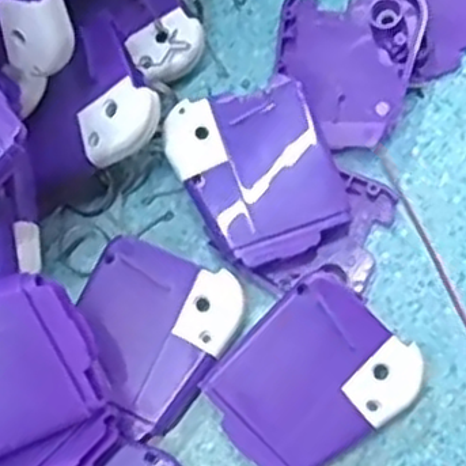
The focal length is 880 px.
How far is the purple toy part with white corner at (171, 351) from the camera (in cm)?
29.6
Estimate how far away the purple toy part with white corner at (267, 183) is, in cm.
30.6
